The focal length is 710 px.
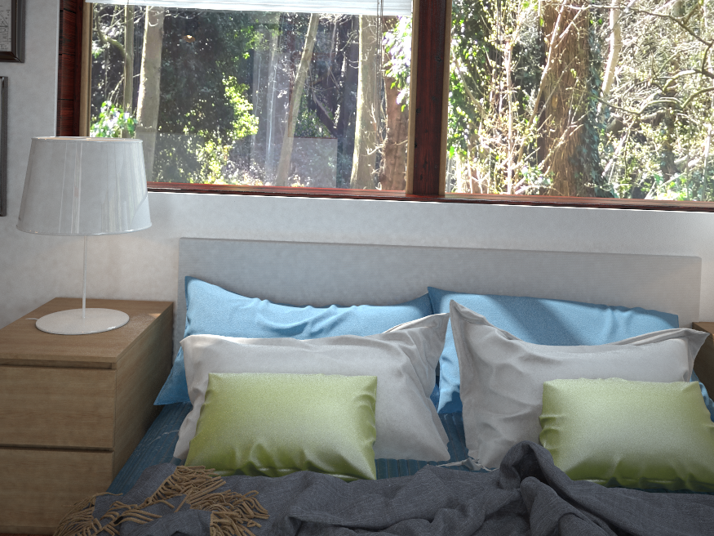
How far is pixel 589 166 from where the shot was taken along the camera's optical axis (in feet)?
8.83

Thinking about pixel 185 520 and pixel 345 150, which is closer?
pixel 185 520

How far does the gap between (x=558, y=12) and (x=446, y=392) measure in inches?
56.8

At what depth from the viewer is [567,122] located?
266 cm

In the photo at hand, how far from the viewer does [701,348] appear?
8.42 feet

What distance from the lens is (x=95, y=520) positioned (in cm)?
161

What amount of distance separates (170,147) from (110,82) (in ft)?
1.11

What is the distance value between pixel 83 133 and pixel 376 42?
117 cm

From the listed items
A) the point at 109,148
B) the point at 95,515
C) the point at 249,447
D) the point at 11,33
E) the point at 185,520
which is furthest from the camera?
the point at 11,33

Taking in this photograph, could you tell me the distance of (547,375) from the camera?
2.05 m

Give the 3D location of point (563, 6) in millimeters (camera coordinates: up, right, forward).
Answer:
(979, 783, 2567)

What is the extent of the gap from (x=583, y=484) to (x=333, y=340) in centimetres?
84

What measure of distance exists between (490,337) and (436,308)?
0.38 m

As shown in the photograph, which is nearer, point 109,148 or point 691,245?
point 109,148

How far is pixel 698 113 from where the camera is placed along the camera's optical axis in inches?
104

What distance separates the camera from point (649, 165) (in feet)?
8.82

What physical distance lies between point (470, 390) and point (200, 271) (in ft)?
3.44

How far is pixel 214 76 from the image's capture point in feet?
8.63

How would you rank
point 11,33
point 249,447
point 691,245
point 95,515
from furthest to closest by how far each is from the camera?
point 691,245 > point 11,33 > point 249,447 > point 95,515

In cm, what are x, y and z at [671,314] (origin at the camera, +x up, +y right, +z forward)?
(-16, 111, 258)

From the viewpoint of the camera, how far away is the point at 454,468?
197 centimetres

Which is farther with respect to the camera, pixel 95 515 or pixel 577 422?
pixel 577 422

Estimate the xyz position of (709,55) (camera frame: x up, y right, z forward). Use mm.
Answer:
(797, 1338, 2602)
